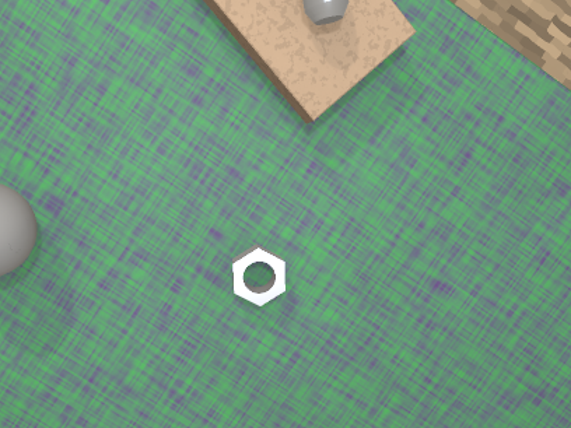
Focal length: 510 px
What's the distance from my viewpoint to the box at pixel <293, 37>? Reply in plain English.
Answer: Its depth is about 11.7 inches.
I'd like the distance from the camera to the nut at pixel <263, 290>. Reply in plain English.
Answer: Approximately 12.9 inches.
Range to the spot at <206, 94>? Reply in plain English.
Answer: Roughly 12.6 inches from the viewpoint.
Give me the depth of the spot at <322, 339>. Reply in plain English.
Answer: Approximately 13.6 inches.
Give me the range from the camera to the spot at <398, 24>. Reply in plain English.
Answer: 12.0 inches, roughly.
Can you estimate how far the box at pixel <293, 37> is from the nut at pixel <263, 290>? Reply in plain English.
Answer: About 6.1 inches, straight-line.
